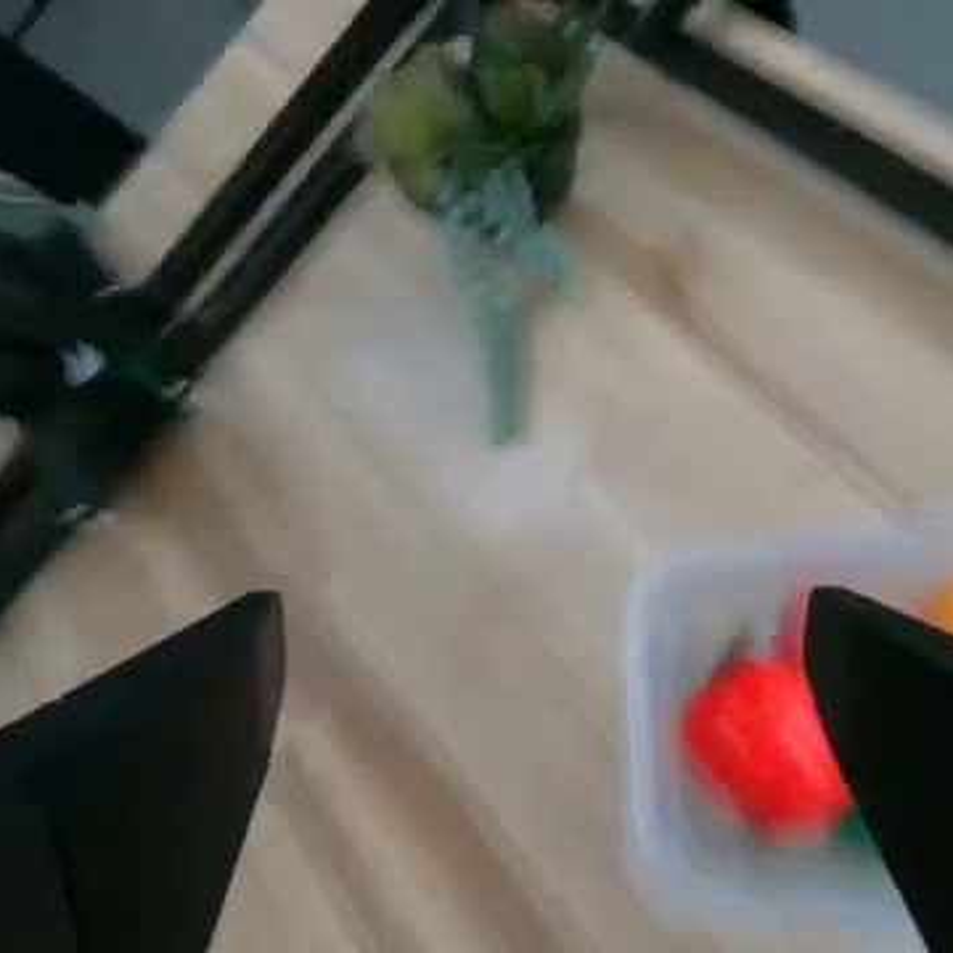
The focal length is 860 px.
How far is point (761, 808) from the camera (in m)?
0.287
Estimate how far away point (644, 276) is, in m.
0.426
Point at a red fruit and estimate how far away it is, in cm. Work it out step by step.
Pixel: (766, 769)
Edge pixels: (729, 668), (792, 837)
Apparent size = √((792 - 729)² + (837 - 668)²) = 180 px
Real size ≈ 5.8 cm
Depth = focal length × real size / apparent size = 860 × 5.8 / 180 = 27.7 cm
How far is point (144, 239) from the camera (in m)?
0.601
